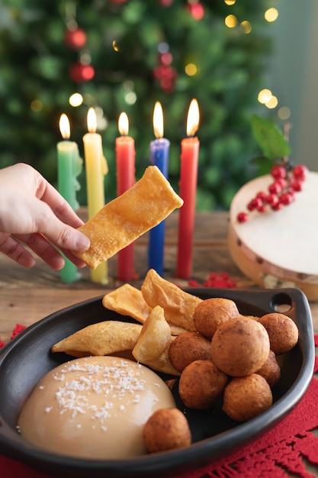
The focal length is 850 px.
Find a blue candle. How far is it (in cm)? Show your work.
Position in the image: (163, 167)
Endpoints: (157, 272), (159, 103)
Span in pixels = √((159 - 157)² + (272 - 103)²) = 169 px
Physical span ≈ 18.0 cm
Distance = focal length × physical span / span in pixels = 850 × 18.0 / 169 = 90.5 cm
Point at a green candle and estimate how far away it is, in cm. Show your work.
Position in the image: (68, 182)
Endpoints: (63, 114), (71, 282)
Span in pixels = √((71 - 63)² + (282 - 114)²) = 168 px
Physical span ≈ 18.1 cm
Distance = focal length × physical span / span in pixels = 850 × 18.1 / 168 = 91.6 cm
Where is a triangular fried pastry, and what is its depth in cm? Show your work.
Position in the image: (101, 339)
Endpoints: (51, 349), (140, 331)
Span in pixels = √((140 - 51)² + (349 - 331)²) = 91 px
Physical span ≈ 8.1 cm
Distance = focal length × physical span / span in pixels = 850 × 8.1 / 91 = 75.7 cm
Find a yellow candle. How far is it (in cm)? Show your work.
Position in the image: (95, 182)
Endpoints: (91, 108), (100, 283)
Span in pixels = √((100 - 91)² + (283 - 108)²) = 175 px
Physical span ≈ 19.0 cm
Distance = focal length × physical span / span in pixels = 850 × 19.0 / 175 = 92.3 cm
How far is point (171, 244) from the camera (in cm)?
103.0
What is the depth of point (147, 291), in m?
0.80
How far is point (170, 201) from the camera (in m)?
0.76
